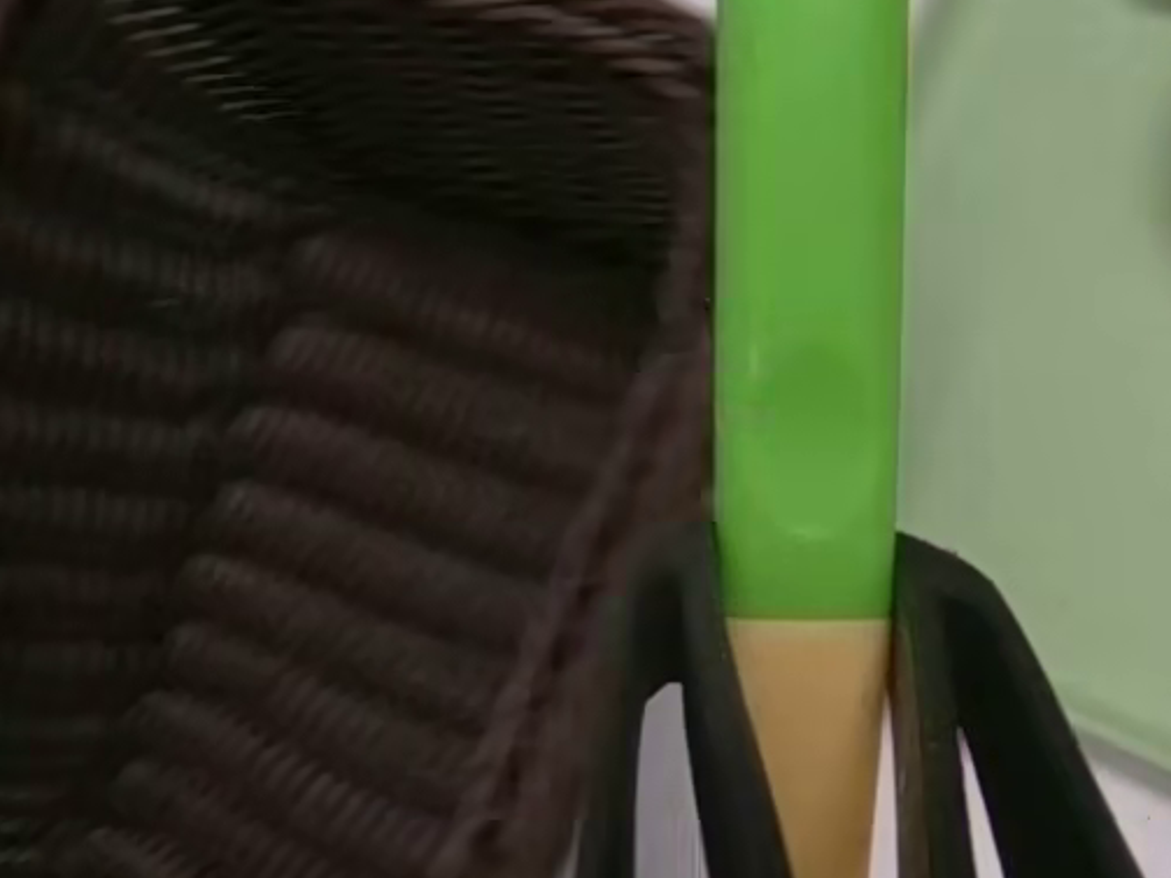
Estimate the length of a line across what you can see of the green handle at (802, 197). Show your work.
True size ≈ 1.3 cm
Endpoints: (717, 196), (901, 199)
Size in the image = √((901 − 717)² + (199 − 196)²) = 184 px
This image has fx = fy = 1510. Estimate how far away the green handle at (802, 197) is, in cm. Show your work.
Depth = focal length × true size ÷ size in the image = 1510 × 1.3 ÷ 184 = 10.7 cm
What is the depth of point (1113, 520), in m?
0.32
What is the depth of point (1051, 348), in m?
0.33
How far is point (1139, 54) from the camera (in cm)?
32.5
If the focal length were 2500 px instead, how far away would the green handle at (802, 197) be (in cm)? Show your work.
Depth = focal length × true size ÷ size in the image = 2500 × 1.3 ÷ 184 = 17.7 cm
